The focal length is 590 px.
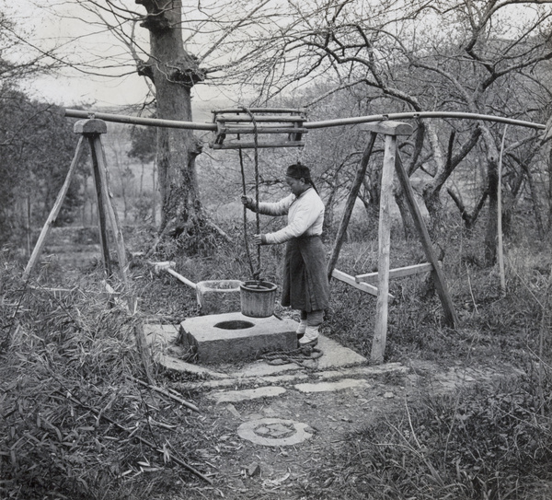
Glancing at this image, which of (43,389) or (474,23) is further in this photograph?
(474,23)

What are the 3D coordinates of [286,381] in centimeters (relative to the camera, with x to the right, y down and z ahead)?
(10, 126, 563)

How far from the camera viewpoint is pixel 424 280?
8.08 m

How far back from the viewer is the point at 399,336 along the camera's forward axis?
6.77 metres

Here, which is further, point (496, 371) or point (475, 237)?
point (475, 237)

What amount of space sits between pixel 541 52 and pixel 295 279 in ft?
20.5

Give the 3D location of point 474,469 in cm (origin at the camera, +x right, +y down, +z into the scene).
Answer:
(121, 133, 357)

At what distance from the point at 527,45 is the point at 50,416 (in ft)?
34.2

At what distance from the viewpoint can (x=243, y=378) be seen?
5.62m

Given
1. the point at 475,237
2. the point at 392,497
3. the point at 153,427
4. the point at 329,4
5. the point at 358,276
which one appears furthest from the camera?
the point at 475,237

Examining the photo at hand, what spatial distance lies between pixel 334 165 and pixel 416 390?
28.5ft

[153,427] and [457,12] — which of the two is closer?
[153,427]

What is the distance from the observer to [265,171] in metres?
14.1

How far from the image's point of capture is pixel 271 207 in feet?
21.9

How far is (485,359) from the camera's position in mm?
6340

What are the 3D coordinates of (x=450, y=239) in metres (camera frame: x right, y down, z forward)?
(3.31, -0.19, 11.13)

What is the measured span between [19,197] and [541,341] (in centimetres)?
2218

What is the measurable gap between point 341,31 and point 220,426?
669cm

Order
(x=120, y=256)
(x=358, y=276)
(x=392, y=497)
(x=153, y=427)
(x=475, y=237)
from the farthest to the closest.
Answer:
(x=475, y=237) → (x=358, y=276) → (x=120, y=256) → (x=153, y=427) → (x=392, y=497)

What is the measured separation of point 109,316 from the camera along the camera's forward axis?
5.12 metres

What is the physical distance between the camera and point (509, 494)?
11.0ft

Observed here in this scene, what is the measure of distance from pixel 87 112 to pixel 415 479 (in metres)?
4.02

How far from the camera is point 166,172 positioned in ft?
36.6
